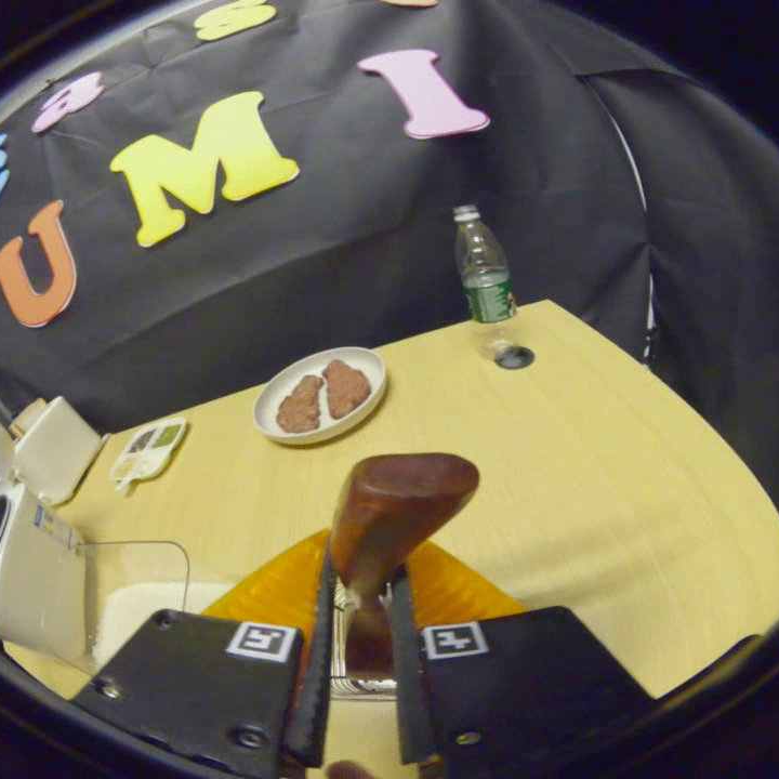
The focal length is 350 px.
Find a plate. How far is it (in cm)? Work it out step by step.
Location: (354, 355)
Edge pixels: (254, 419), (385, 375)
Size in pixels = √((385 - 254)² + (419 - 375)²) = 138 px
Real size ≈ 20.3 cm
Distance = focal length · real size / size in pixels = 350 · 20.3 / 138 = 51.5 cm
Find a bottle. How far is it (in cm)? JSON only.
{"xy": [484, 272], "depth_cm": 36.9}
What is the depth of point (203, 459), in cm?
47.7
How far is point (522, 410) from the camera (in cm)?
34.5
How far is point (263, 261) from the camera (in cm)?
58.9
